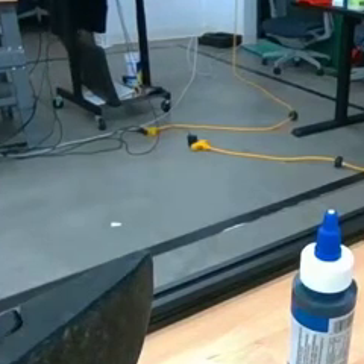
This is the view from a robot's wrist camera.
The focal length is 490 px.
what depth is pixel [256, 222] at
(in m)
Approximately 2.012 metres.
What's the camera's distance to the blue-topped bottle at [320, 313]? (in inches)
The camera is 9.4 inches from the blue-topped bottle at [320, 313].
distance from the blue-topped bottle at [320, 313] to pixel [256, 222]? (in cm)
About 179.4 centimetres.
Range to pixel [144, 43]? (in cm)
322.3 centimetres or so.
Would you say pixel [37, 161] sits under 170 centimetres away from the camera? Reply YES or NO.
NO
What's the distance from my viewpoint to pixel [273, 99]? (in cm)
Somewhere near 346.6 centimetres.
